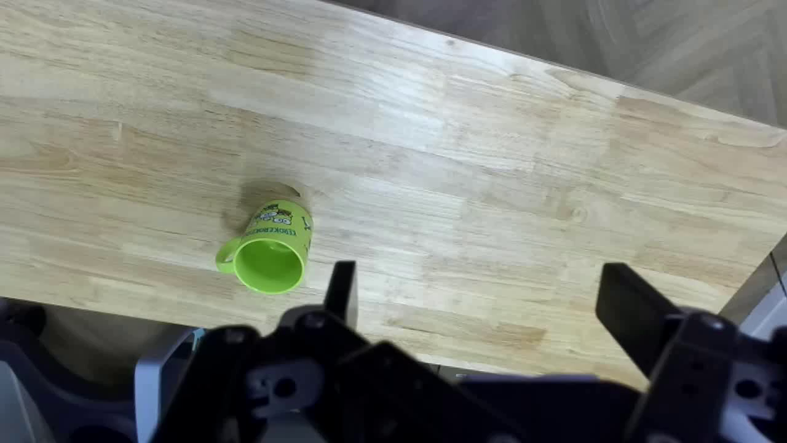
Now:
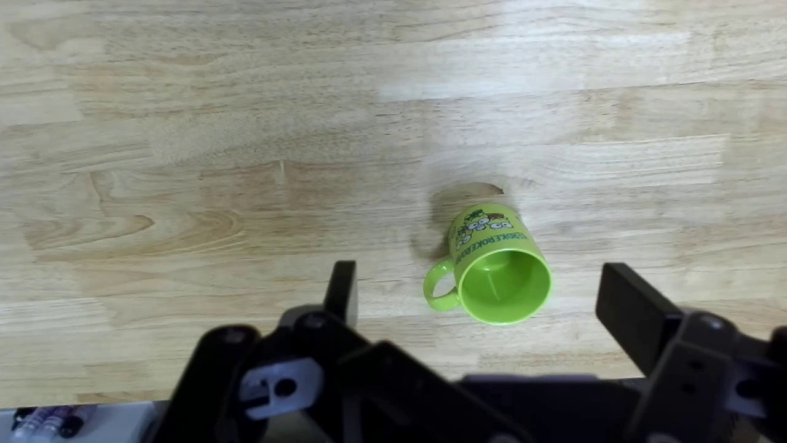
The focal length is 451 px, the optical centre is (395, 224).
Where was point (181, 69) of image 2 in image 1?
[40, 26]
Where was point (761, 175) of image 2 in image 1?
[484, 232]
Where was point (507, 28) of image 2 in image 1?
[316, 78]
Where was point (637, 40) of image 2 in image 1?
[408, 116]
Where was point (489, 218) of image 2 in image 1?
[278, 212]
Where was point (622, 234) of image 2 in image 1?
[386, 249]
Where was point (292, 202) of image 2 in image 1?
[125, 157]
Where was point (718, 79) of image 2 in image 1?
[461, 159]
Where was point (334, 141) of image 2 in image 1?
[168, 120]
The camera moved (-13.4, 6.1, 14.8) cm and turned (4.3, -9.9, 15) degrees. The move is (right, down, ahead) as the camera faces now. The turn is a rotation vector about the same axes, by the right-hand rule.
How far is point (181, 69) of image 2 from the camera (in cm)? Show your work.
Match in image 1: (40, 26)
Lens distortion: small
Corrected for the turn = (40, 26) rotated by (-4.3, 9.9, -15) degrees = (129, 160)
Shift in y = 160 - 69 = 91 px
Pixels from centre = 160 - 224 = -64 px
Depth = (focal length · move down - pixels from centre · move ahead) / shift = (451 · 6.1 - (-64) · 14.8) / 91 = (2751.1 - (-947.2)) / 91 = 3698.3 / 91 = 40.6 cm
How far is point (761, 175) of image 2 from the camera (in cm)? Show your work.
Match in image 1: (484, 232)
Lens distortion: small
Corrected for the turn = (484, 232) rotated by (-4.3, 9.9, -15) degrees = (572, 232)
Shift in x = 572 - 761 = -189 px
Pixels from centre = 572 - 395 = 177 px
Depth = (focal length · move right - pixels from centre · move ahead) / shift = (451 · (-13.4) - 177 · 14.8) / (-189) = (-6043.4 - 2619.6) / (-189) = -8663 / (-189) = 45.8 cm
